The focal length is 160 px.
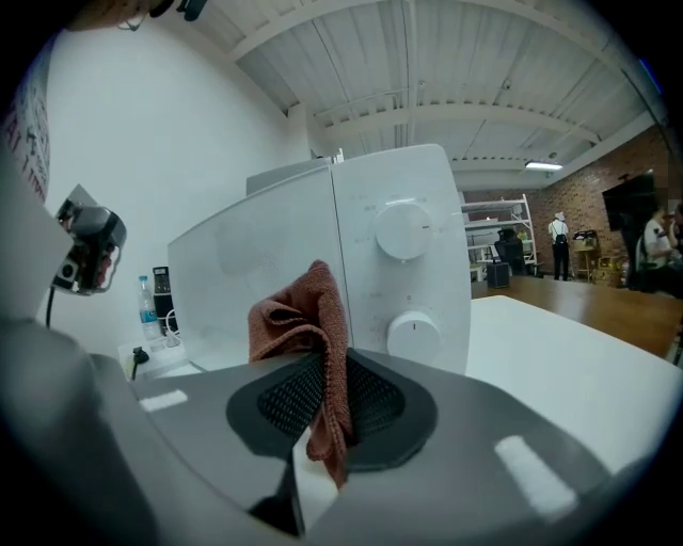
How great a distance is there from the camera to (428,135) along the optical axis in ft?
6.781

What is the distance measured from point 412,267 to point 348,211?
0.064 meters

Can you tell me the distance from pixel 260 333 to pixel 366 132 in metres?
2.849

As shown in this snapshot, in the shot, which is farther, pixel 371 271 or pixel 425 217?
pixel 371 271

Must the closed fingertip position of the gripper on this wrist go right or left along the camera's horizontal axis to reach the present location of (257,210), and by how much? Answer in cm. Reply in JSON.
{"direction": "left", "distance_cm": 7.7}

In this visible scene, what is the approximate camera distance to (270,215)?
146mm

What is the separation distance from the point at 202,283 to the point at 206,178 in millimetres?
837

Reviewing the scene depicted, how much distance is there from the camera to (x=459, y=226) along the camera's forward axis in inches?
3.92

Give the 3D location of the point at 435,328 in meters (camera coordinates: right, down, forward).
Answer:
(0.067, 0.042, 0.099)

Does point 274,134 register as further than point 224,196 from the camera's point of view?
Yes

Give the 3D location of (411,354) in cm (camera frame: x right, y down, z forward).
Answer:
(5.4, 6.3, 10.6)

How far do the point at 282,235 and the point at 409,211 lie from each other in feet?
0.355

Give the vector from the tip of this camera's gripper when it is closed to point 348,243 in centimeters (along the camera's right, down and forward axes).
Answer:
(1.4, -7.3, 1.7)

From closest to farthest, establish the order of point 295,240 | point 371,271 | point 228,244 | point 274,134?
1. point 371,271
2. point 295,240
3. point 228,244
4. point 274,134

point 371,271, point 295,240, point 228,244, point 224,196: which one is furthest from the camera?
point 224,196

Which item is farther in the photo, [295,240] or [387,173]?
[295,240]

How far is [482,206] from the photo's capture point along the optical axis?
8.413 ft

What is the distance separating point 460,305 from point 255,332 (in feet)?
0.489

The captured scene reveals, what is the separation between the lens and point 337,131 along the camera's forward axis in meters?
1.916

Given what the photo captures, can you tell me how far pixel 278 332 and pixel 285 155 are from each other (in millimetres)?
1827

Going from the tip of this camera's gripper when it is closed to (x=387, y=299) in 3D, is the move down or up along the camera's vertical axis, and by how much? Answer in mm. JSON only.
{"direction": "up", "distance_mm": 31}

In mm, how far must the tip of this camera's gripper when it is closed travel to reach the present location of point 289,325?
31

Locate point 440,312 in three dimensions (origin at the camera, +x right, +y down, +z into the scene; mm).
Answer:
(75, 32, 107)

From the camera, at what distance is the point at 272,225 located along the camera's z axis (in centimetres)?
14.5

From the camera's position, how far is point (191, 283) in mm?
205

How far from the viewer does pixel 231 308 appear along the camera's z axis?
0.579 ft

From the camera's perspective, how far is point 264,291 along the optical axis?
0.155 m
